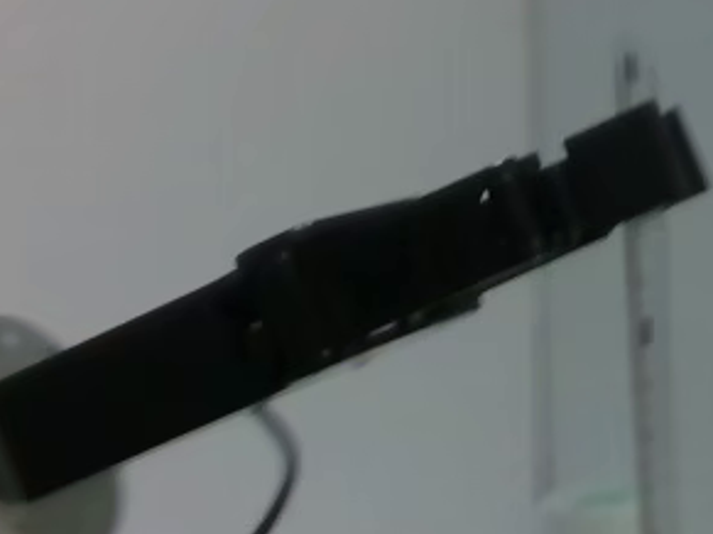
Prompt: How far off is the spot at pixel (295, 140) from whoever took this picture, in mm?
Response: 866 millimeters

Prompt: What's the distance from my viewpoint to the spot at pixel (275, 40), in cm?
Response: 86.2 centimeters

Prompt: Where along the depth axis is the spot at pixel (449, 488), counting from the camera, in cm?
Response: 90.2 centimeters

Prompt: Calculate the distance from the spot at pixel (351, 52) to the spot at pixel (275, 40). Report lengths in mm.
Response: 46 millimeters

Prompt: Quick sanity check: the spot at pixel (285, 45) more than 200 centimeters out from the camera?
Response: nope

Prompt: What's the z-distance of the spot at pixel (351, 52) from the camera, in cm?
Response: 87.8 centimeters

